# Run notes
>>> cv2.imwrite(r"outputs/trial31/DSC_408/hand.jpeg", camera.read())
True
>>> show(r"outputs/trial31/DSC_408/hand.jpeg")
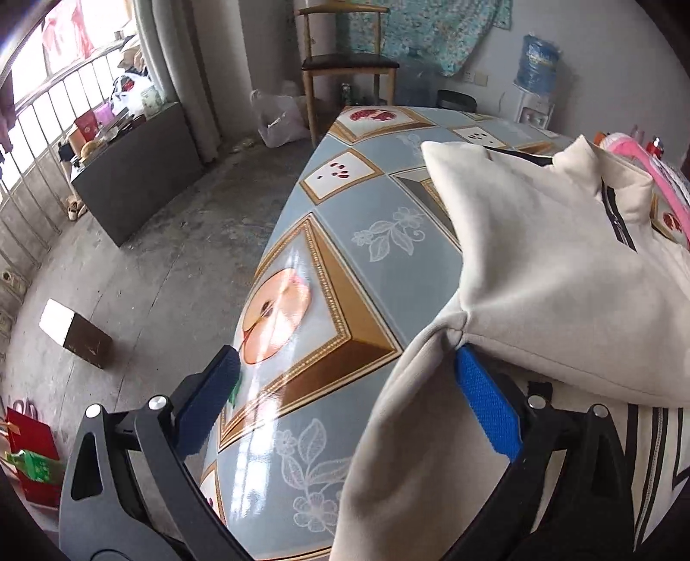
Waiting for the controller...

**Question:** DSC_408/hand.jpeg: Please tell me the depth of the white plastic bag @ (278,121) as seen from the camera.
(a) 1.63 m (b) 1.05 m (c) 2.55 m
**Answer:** (b)

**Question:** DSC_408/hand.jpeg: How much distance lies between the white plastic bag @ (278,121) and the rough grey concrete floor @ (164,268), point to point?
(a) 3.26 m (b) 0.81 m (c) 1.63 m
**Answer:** (b)

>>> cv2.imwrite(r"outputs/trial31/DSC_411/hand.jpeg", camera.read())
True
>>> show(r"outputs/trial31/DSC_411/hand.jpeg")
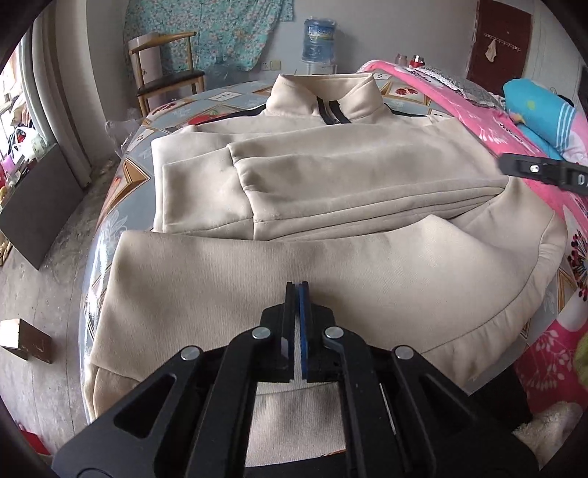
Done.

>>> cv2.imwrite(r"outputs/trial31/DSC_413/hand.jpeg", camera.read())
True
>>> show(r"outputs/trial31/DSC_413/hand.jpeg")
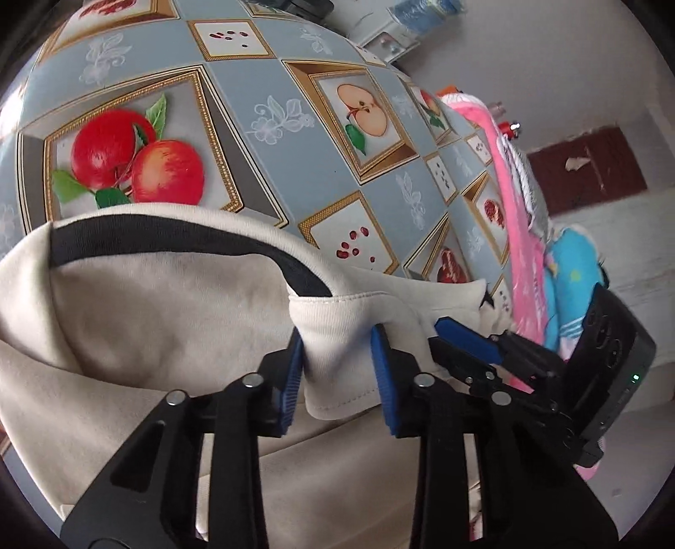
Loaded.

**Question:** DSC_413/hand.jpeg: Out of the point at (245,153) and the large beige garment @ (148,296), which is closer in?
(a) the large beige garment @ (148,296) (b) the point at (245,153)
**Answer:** (a)

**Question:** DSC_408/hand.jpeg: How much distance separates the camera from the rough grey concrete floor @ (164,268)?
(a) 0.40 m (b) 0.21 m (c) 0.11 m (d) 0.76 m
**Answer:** (d)

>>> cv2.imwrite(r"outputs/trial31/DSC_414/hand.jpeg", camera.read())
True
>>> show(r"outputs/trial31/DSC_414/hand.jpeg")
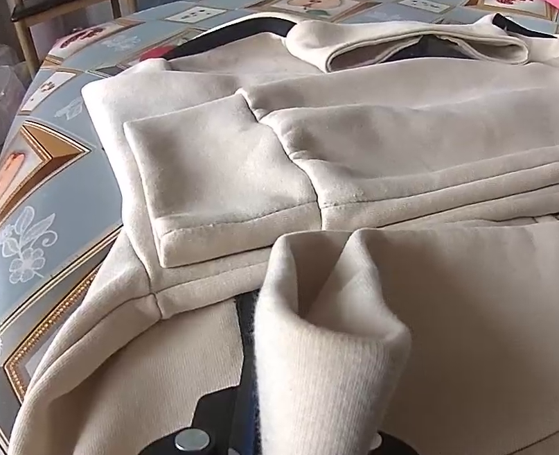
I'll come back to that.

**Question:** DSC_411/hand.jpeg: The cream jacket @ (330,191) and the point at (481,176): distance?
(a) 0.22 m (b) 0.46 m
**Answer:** (a)

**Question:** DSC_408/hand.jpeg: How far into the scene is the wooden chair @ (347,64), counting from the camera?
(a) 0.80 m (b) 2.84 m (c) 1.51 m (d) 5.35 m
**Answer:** (a)

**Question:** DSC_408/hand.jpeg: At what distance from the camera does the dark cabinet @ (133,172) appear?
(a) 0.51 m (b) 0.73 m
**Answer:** (b)

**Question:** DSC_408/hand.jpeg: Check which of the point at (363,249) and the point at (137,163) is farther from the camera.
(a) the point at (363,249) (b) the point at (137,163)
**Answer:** (b)

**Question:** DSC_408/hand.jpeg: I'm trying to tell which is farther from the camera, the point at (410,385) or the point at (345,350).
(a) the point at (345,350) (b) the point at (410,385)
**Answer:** (a)

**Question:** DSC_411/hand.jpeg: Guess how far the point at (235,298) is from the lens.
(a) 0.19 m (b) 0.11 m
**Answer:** (b)

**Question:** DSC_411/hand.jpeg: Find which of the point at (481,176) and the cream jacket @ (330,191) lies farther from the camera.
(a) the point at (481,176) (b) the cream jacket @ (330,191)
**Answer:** (a)

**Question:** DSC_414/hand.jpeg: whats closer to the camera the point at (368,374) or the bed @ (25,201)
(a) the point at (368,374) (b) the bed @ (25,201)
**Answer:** (a)

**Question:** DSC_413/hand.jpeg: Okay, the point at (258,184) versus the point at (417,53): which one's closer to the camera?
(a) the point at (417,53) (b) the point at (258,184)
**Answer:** (b)

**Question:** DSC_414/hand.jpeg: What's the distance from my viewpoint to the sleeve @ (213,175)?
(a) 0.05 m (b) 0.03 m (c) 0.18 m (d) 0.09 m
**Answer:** (c)

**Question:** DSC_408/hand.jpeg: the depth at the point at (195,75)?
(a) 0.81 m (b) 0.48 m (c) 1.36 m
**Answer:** (a)

